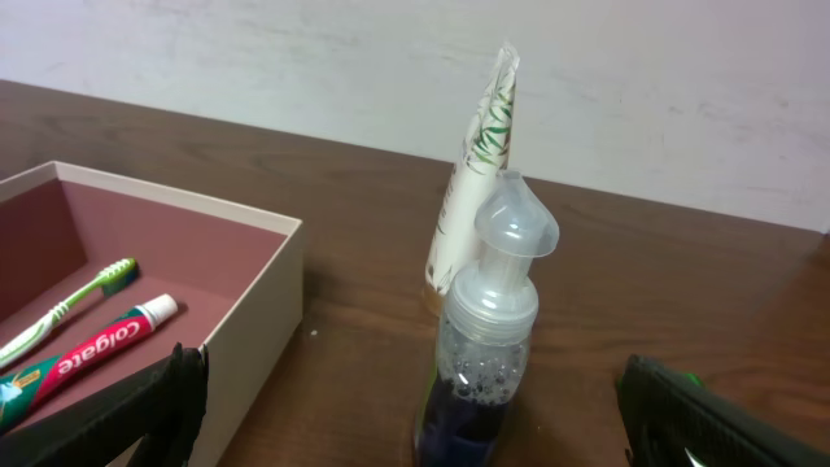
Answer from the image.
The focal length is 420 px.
* **the toothbrush at [119, 273] lateral side vs the fingertips:** left
* **fingers to the toothbrush at [119, 273] forward along the gripper's pointing direction:** 0.192m
* **the red Colgate toothpaste tube sideways correction:** left by 0.211m
* **depth at the red Colgate toothpaste tube:** 0.232m
